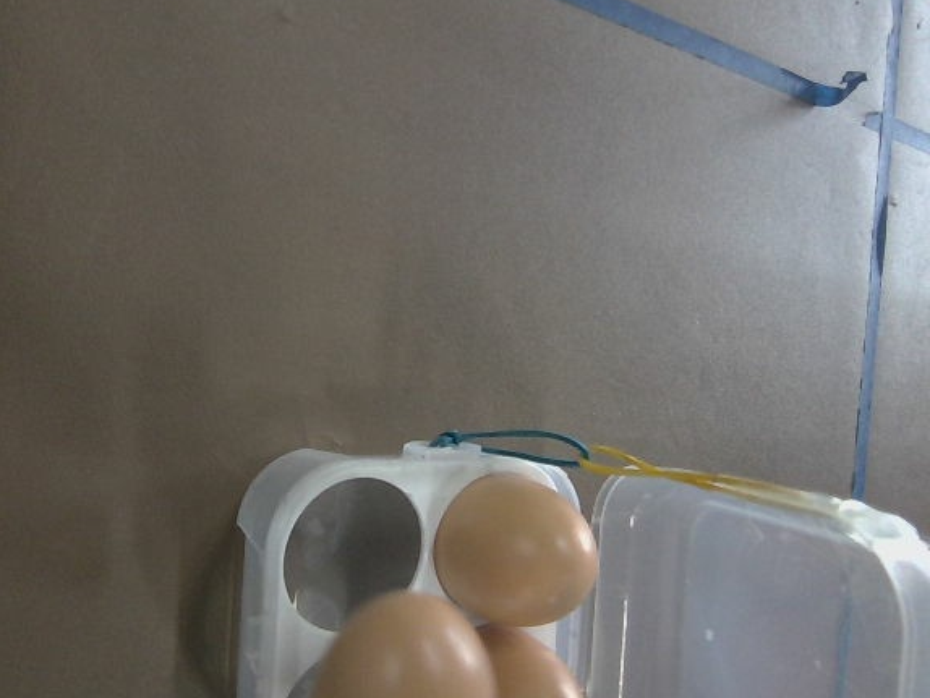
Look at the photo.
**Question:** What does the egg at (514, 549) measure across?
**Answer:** 4.6 cm

